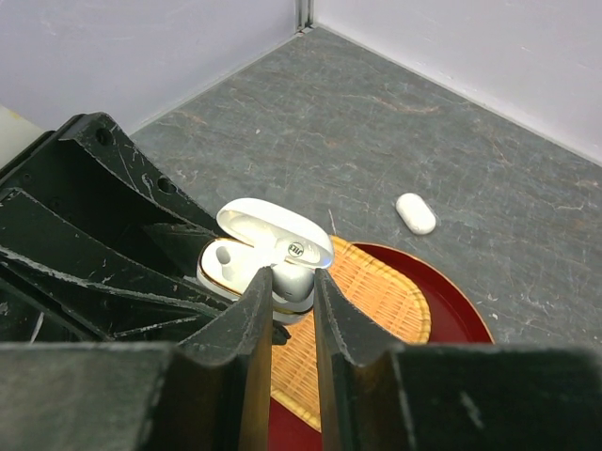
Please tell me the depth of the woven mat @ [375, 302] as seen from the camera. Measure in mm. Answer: 442mm.
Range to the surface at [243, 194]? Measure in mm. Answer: 555mm.
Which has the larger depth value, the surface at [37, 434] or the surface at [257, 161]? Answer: The surface at [257, 161].
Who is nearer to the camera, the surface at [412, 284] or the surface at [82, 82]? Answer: The surface at [412, 284].
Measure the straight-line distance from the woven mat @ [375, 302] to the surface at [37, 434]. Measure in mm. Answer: 434mm.
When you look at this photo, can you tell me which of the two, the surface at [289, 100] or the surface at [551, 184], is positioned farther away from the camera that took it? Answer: The surface at [289, 100].
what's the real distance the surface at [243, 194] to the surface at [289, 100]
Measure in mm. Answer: 231mm.
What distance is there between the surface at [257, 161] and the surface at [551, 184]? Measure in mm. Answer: 463mm.
